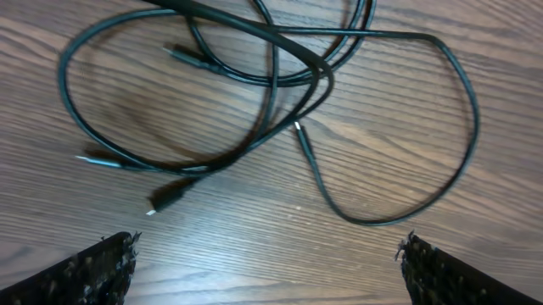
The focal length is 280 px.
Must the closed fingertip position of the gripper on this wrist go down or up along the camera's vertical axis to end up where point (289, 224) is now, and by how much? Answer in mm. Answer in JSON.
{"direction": "down", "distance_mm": 32}

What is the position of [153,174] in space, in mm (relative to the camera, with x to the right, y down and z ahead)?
(-93, 17, 215)

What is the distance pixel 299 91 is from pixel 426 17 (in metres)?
0.120

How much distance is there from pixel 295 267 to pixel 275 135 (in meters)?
0.132

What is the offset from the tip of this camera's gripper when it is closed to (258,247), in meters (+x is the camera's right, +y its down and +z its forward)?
(-0.012, 0.053, 0.156)

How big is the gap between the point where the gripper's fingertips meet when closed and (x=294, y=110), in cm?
14.3

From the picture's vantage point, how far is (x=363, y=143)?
241mm

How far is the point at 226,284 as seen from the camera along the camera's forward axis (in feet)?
0.839

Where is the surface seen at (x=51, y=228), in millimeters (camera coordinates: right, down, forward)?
(-172, 59, 212)

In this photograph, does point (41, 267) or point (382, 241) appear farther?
point (382, 241)

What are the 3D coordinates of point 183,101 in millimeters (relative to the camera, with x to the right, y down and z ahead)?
(-66, -38, 204)

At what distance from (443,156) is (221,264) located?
23.1 cm

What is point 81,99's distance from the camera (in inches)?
7.54

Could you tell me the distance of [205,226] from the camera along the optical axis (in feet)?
0.773

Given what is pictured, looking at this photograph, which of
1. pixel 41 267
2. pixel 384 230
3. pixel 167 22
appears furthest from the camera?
pixel 384 230

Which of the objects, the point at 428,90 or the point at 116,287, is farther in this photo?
the point at 428,90

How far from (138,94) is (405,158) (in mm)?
231

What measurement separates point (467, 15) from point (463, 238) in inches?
8.76

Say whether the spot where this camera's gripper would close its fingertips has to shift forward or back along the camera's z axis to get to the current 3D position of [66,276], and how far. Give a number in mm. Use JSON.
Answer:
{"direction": "back", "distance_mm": 30}

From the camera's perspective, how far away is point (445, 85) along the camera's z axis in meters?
0.241

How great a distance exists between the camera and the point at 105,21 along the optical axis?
0.586 ft

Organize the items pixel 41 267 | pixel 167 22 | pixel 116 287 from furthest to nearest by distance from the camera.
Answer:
1. pixel 41 267
2. pixel 167 22
3. pixel 116 287

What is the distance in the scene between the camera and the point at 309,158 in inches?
9.14

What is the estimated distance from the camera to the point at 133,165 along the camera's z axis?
0.206 meters

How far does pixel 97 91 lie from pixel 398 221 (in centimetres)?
27.8

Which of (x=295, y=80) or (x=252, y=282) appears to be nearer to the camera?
(x=295, y=80)

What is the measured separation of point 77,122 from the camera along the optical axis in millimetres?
188
